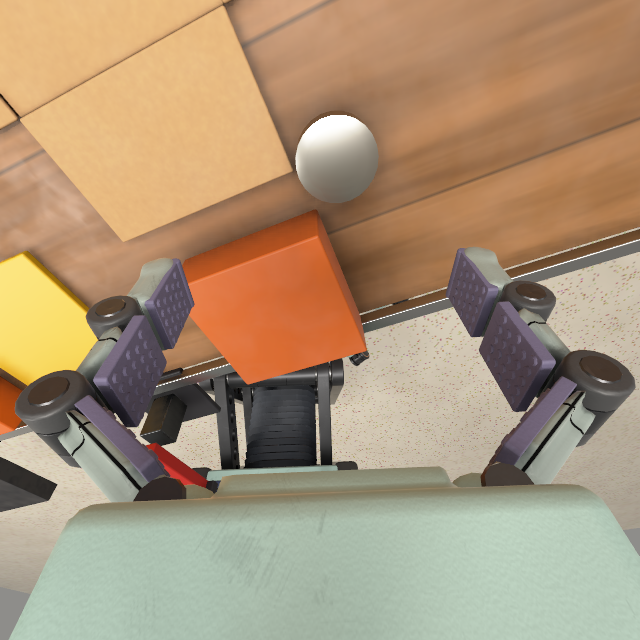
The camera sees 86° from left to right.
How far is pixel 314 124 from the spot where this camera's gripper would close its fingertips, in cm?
14.6

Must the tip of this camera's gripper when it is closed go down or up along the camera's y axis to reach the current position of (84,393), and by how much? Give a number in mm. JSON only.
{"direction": "down", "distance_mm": 36}

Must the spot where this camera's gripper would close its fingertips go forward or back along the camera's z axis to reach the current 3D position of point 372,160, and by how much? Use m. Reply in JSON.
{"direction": "forward", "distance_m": 0.106}

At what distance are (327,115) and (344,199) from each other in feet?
0.19

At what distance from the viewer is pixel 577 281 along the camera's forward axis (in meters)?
1.39

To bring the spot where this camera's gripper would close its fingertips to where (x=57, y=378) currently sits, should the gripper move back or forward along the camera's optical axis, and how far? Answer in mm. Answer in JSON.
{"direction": "back", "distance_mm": 55}

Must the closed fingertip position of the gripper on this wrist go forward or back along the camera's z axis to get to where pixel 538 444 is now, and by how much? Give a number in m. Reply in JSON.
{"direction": "back", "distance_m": 0.069}

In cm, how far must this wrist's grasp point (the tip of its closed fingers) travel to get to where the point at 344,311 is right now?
15.6

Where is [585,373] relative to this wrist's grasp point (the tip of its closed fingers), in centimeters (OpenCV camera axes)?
(6.4, 3.1, -5.7)

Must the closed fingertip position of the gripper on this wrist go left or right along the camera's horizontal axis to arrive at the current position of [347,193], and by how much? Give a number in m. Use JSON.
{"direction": "right", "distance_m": 0.021}

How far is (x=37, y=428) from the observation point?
7.9 centimetres

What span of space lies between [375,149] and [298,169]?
5.6cm

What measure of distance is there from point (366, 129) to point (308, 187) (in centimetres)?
5.6

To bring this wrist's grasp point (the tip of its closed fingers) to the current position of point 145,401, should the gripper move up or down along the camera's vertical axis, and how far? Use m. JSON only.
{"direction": "down", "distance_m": 0.042}

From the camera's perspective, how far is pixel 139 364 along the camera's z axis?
0.327 feet

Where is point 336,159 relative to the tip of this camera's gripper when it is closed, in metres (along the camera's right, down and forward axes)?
(0.012, -0.096, 0.104)

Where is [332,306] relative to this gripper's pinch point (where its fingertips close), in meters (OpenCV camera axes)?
(0.011, 0.007, 0.150)

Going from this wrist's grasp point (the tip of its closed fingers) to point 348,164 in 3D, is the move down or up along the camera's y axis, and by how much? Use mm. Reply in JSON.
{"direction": "up", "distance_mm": 94}

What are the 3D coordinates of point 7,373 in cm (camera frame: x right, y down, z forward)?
(-36.9, 6.3, 40.3)

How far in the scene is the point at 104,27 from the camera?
20.5cm
